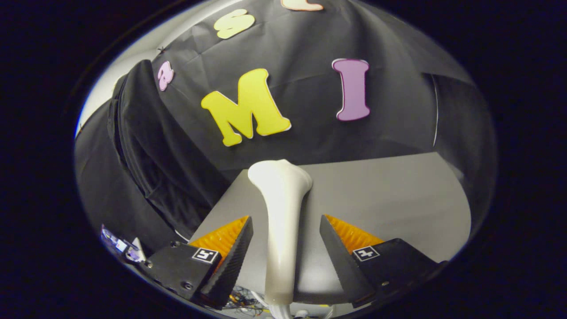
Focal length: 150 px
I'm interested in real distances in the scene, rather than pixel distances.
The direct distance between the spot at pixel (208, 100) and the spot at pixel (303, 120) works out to 42 cm.
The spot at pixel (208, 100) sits 51 cm from the camera.
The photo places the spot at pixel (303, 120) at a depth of 54 cm.
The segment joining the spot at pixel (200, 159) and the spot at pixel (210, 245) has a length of 24 cm.
